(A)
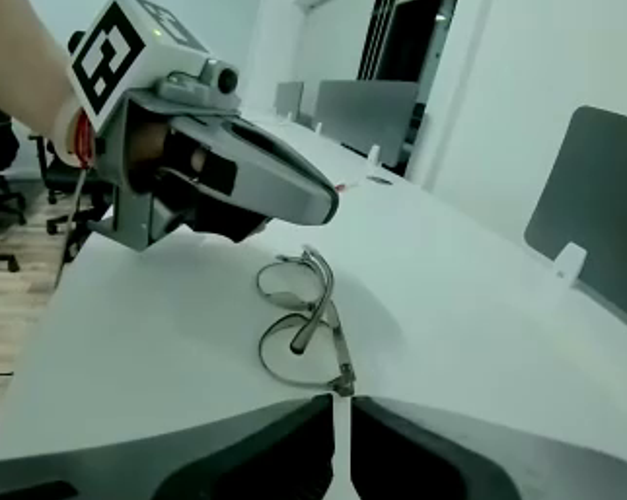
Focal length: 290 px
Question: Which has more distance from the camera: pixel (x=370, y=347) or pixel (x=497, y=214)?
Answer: pixel (x=497, y=214)

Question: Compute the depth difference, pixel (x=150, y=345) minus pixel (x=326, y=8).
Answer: -1720 millimetres

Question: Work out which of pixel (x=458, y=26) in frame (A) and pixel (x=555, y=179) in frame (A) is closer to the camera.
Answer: pixel (x=555, y=179) in frame (A)

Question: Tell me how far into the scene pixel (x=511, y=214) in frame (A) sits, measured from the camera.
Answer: 566 millimetres

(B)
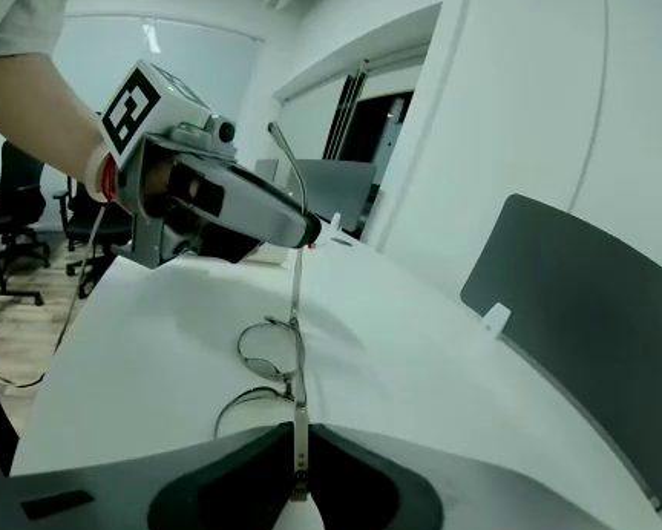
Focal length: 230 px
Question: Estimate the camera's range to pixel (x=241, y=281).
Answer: 265 millimetres

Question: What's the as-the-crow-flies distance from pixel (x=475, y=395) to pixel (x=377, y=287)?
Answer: 243 millimetres

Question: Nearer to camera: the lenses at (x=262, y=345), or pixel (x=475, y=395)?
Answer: the lenses at (x=262, y=345)

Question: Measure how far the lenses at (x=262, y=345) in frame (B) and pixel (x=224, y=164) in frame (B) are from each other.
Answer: 154 millimetres

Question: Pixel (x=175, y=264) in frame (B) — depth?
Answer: 250 millimetres

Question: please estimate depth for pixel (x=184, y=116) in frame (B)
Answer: 147 millimetres

